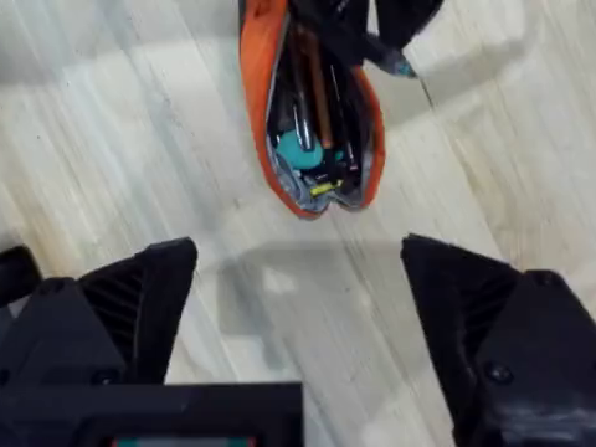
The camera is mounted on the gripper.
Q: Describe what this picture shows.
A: An open orange-edged pouch holding pens and small items is seen above a pale wood-grain surface, with black gripper parts at the bottom and another dark object at the top.
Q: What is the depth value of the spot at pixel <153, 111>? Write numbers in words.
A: Forty-three centimetres
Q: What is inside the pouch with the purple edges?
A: The pouch's edges are orange, not purple, and it holds pens and other small items.
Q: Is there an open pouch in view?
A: Yes, there is.
